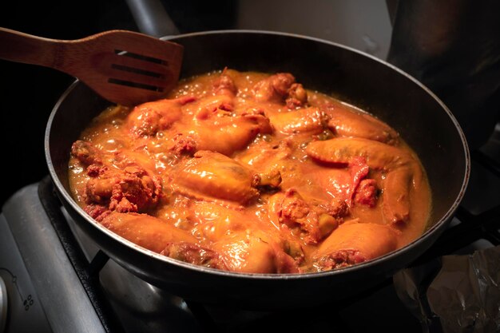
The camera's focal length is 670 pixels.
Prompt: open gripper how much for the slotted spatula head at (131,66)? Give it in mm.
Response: 53 millimeters

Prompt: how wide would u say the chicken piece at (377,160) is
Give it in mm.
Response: 46 millimeters

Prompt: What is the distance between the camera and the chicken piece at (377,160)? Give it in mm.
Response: 475 millimeters

